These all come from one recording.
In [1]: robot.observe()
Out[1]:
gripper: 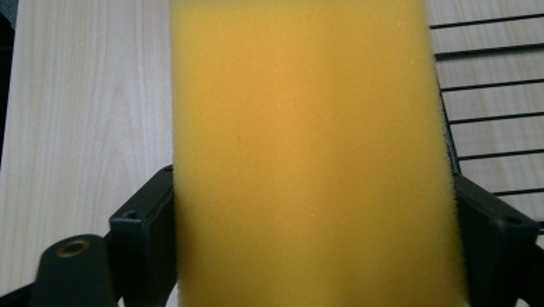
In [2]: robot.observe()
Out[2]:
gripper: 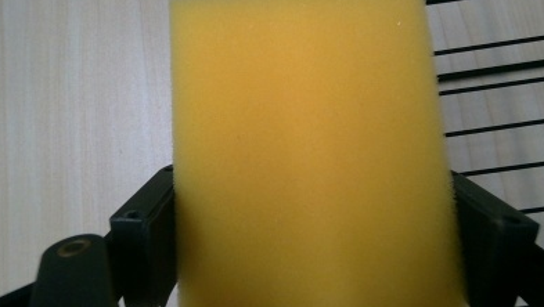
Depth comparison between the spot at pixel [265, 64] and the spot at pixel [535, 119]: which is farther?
the spot at pixel [535, 119]
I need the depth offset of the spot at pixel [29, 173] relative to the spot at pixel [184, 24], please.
9.1 centimeters
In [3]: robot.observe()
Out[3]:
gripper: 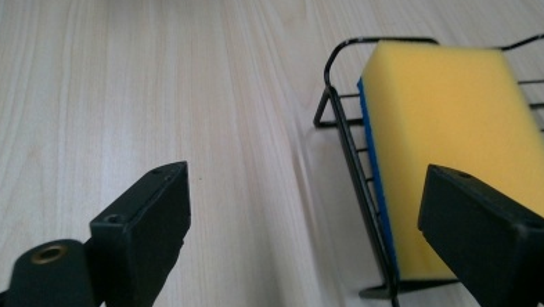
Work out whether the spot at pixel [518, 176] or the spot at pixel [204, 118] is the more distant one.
the spot at pixel [204, 118]
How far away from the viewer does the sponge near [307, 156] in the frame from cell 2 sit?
7.0 centimeters
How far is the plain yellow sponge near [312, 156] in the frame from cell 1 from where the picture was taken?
6.9 centimeters
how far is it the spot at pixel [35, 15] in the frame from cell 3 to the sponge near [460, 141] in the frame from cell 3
28.5 centimeters
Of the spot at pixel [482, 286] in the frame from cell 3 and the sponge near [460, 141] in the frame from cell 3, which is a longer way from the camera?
the sponge near [460, 141] in the frame from cell 3
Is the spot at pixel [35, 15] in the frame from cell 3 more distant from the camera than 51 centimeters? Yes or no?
no
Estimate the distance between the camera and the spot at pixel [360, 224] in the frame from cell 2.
6.9 centimeters
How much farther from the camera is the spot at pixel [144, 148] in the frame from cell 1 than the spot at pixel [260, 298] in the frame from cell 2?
11.2 centimeters
